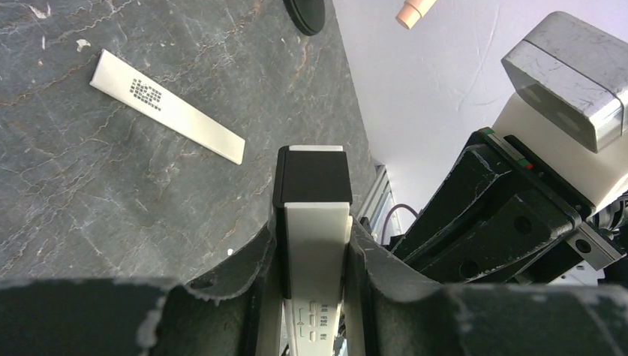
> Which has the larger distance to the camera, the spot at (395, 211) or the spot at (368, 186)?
spot at (395, 211)
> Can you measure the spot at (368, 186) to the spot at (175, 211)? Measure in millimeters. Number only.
479
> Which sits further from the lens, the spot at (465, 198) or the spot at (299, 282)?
spot at (465, 198)
